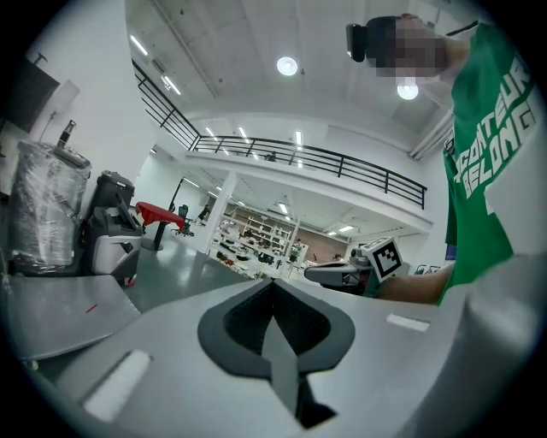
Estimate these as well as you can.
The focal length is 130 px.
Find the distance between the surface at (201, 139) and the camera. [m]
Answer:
Approximately 4.43 m.
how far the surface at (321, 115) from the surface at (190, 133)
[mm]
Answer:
It comes to 4626 mm.
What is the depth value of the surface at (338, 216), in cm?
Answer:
Its depth is about 455 cm.
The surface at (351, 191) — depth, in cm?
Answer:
That's 254 cm.
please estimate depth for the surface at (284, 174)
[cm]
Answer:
Roughly 298 cm.
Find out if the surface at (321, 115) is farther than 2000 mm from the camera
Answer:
yes
